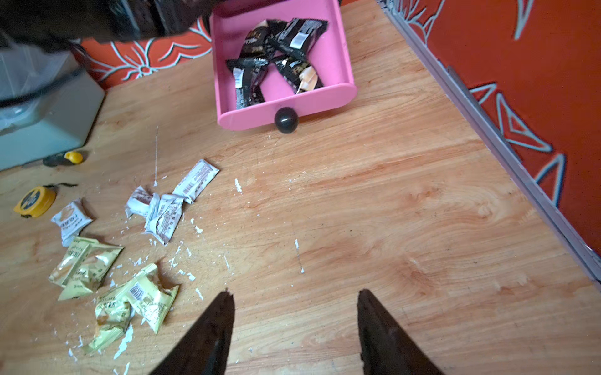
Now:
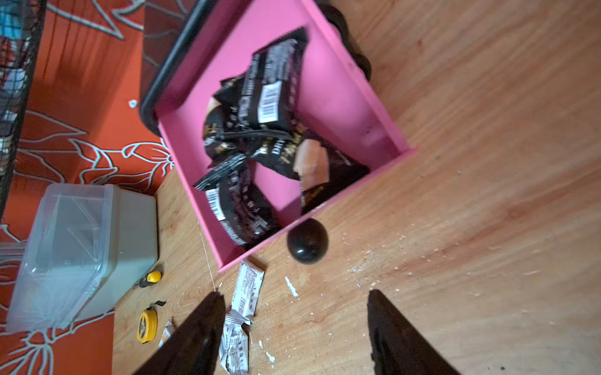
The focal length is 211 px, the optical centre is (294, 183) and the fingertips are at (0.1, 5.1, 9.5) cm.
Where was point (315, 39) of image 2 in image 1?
[330, 31]
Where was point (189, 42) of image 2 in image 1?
out of view
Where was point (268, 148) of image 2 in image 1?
[287, 62]
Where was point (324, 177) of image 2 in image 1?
[311, 87]
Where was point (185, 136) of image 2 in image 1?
[221, 36]
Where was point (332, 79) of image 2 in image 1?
[330, 53]
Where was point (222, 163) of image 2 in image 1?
[251, 59]
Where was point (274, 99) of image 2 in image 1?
[303, 40]
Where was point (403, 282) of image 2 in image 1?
[317, 190]
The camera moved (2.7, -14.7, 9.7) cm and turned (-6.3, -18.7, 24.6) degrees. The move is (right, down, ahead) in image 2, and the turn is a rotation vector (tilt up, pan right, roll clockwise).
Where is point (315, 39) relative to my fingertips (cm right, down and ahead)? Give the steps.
Match in image 1: (330, 31)
Lens distortion: small, but non-square pixels can throw off triangulation
Depth: about 15.3 cm
Right of the camera: about 1.6 cm
Down from the camera: about -9.7 cm
From the fingertips = (right, down, depth) - fingertips = (1.6, -9.7, 15.3) - (0.1, 5.1, 9.5) = (1.5, -14.8, 5.8) cm
Between the fingers? no
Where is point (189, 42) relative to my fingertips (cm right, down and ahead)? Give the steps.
Match in image 1: out of view, so can't triangulate
Depth: about 15.9 cm
Right of the camera: about -7.9 cm
Down from the camera: about -9.9 cm
From the fingertips = (right, down, depth) - fingertips = (-7.9, -9.9, 15.9) - (0.1, 5.1, 9.5) = (-8.0, -15.0, 6.4) cm
Between the fingers? no
